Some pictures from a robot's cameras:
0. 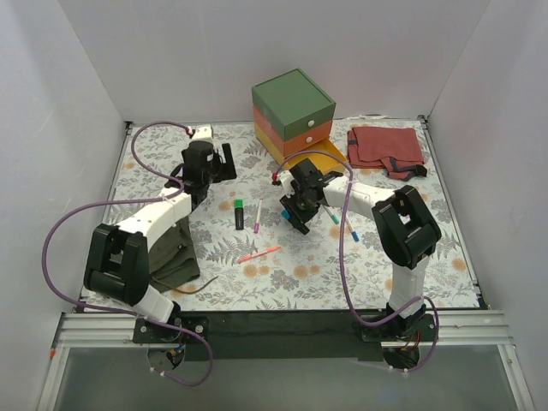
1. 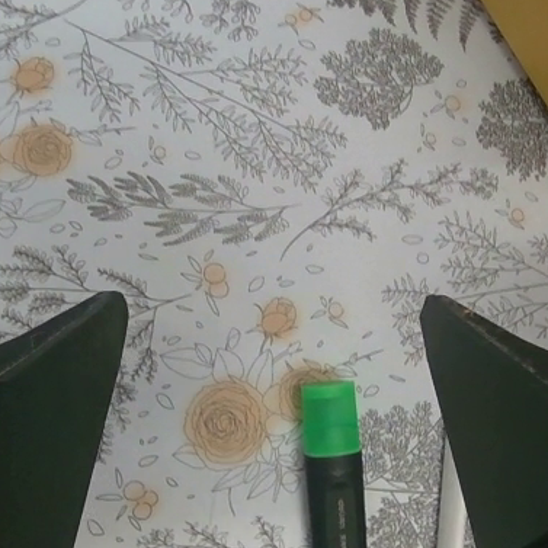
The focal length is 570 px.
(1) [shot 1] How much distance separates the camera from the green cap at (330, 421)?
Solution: 26 centimeters, roughly.
